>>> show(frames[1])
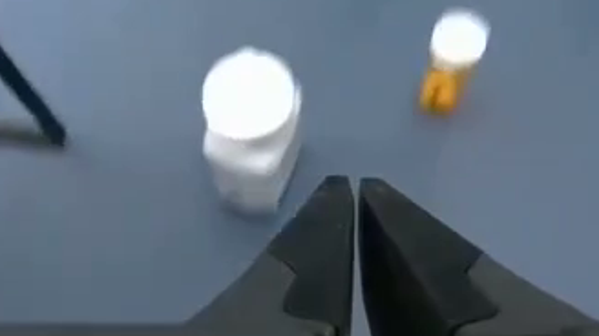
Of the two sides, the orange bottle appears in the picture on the right.
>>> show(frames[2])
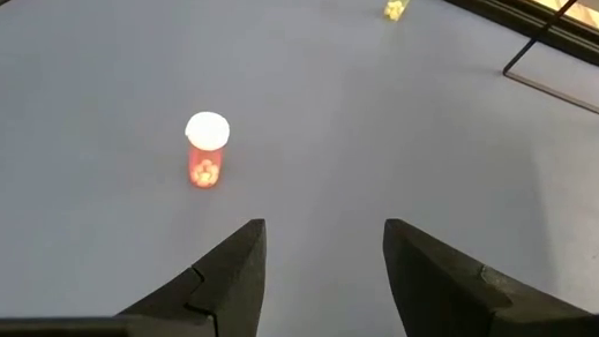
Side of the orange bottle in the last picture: left.
